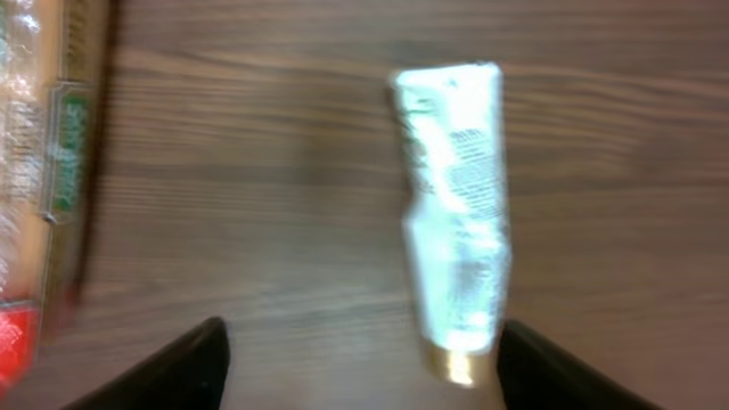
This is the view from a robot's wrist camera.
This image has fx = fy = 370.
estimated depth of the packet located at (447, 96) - 234 mm
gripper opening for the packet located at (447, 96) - 78 mm
